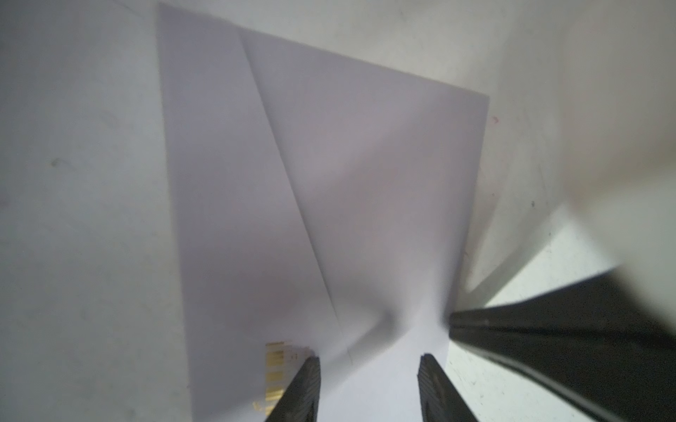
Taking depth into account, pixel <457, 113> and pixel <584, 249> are 12.3 centimeters apart.
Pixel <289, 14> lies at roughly 7.1 centimeters from the camera.
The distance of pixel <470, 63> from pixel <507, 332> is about 9.8 centimeters.
